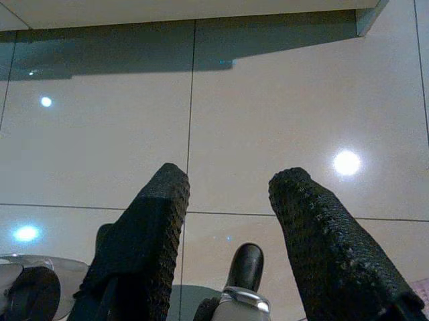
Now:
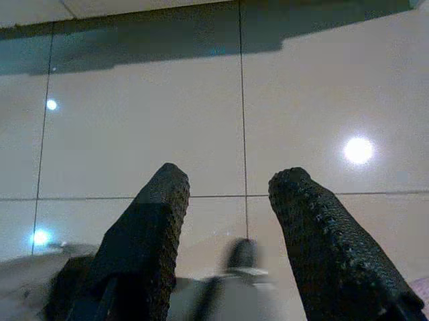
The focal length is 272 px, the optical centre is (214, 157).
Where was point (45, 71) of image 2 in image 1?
[6, 77]
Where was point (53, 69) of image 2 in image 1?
[14, 75]
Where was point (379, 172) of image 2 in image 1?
hidden
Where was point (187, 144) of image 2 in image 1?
[133, 158]
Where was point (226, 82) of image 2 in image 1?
[176, 98]
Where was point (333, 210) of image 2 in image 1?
on the gripper
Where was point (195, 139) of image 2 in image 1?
[141, 153]
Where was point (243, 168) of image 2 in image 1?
hidden
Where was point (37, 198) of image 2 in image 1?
out of view
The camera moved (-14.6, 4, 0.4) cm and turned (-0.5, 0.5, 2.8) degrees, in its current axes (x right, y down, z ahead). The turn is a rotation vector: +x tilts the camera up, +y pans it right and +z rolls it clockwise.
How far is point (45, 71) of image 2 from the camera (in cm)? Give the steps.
Same point in image 1: (6, 77)
Lens distortion: small
Without the rotation = (6, 77) rotated by (0.5, -0.5, -2.8) degrees = (-2, 84)
Parallax in x = -2 - 45 = -47 px
Pixels from centre = -2 - 214 = -216 px
Depth = (focal length · move right - pixels from centre · move ahead) / parallax = (272 · (-14.6) - (-216) · 0.4) / (-47) = (-3971.2 - (-86.4)) / (-47) = -3884.8 / (-47) = 82.7 cm
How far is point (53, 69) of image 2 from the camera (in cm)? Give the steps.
Same point in image 1: (14, 75)
Lens distortion: small
Without the rotation = (14, 75) rotated by (0.5, -0.5, -2.8) degrees = (6, 82)
Parallax in x = 6 - 53 = -47 px
Pixels from centre = 6 - 214 = -208 px
Depth = (focal length · move right - pixels from centre · move ahead) / parallax = (272 · (-14.6) - (-208) · 0.4) / (-47) = (-3971.2 - (-83.2)) / (-47) = -3888 / (-47) = 82.7 cm
